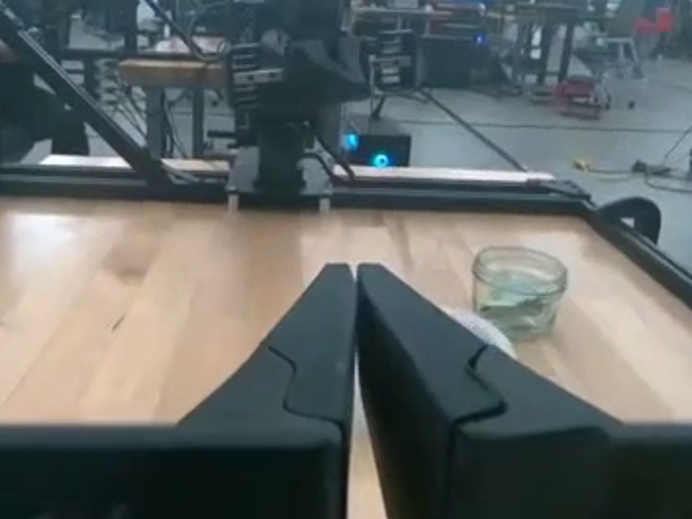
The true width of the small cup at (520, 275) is 6.5 centimetres.
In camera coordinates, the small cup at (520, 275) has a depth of 49.5 centimetres.
